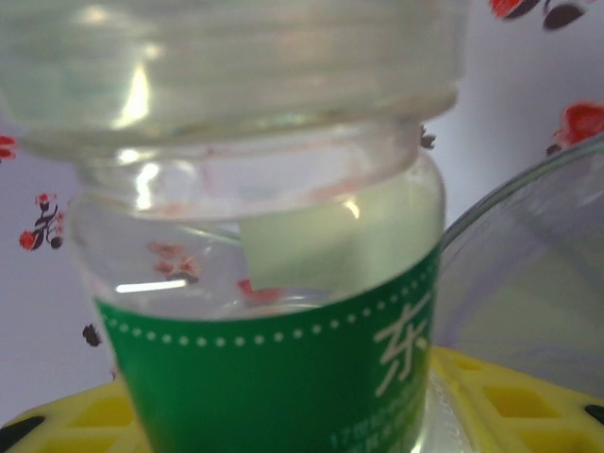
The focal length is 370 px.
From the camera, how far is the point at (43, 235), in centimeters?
Approx. 61.0 centimeters.

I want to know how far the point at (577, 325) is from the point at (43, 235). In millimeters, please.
Approx. 722 millimeters.

